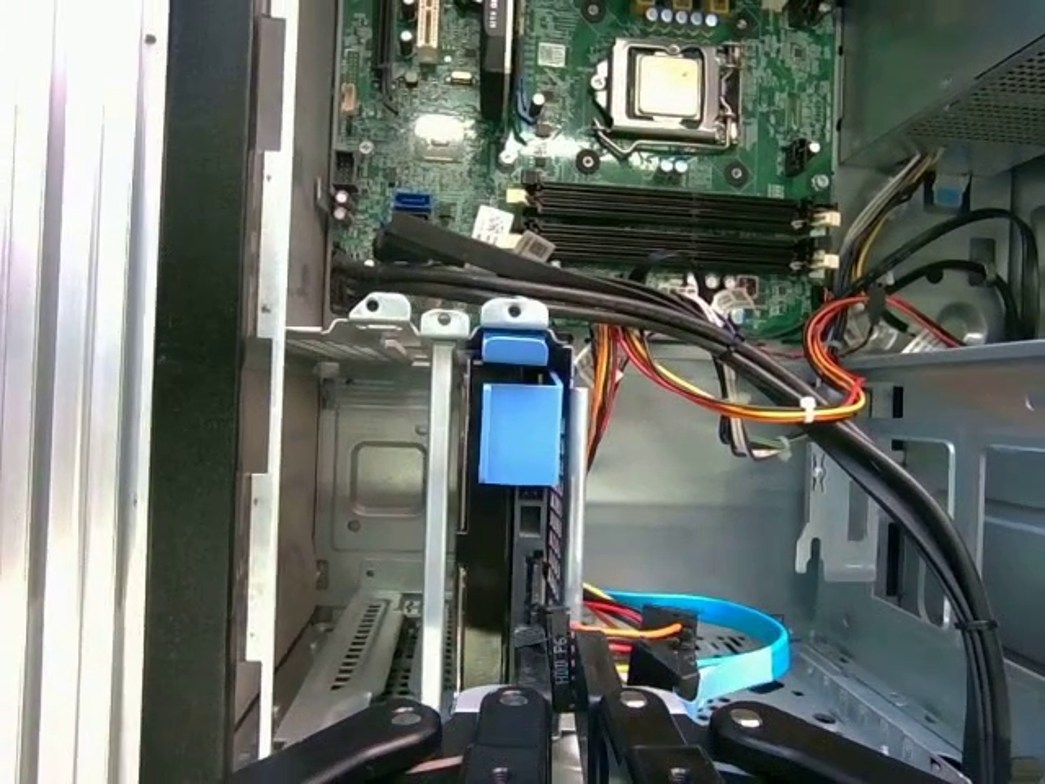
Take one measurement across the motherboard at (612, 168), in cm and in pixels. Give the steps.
Physical size ≈ 24.6 cm
Opposite edges: (332, 168), (831, 168)
Size in pixels = 831 − 332 = 499 px
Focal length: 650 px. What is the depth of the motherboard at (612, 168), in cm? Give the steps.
Depth = focal length × physical size ÷ size in pixels = 650 × 24.6 ÷ 499 = 32.0 cm
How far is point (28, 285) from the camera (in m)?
0.304
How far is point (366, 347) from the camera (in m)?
0.219
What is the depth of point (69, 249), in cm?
30.6
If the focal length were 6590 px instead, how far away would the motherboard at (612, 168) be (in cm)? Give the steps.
Depth = focal length × physical size ÷ size in pixels = 6590 × 24.6 ÷ 499 = 324.9 cm
